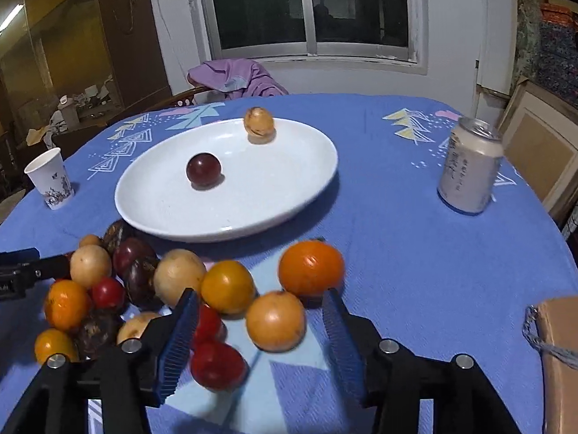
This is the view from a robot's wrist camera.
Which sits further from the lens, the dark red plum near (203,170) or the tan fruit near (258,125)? As for the tan fruit near (258,125) and the dark red plum near (203,170), the farther away is the tan fruit.
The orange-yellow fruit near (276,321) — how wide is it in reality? The real-world width of the orange-yellow fruit near (276,321) is close to 3.7 cm.
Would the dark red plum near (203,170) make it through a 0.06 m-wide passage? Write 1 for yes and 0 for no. 1
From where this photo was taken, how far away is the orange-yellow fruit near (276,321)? In this image, the depth of the orange-yellow fruit near (276,321) is roughly 15.5 cm.
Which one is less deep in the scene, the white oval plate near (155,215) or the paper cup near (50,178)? Between the white oval plate near (155,215) and the paper cup near (50,178), the one closer to the camera is the white oval plate.
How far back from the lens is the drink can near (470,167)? The distance between the lens and the drink can near (470,167) is 19.9 cm.
